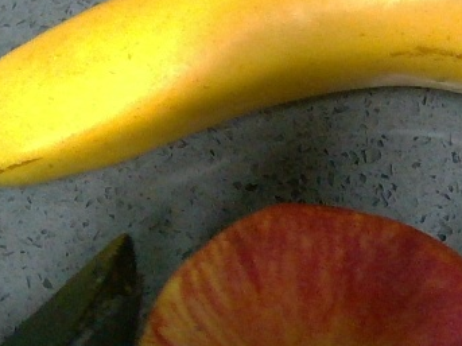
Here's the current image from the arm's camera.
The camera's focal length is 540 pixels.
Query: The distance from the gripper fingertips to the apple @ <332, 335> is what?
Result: The separation between the fingertips and the apple @ <332, 335> measures 0.031m.
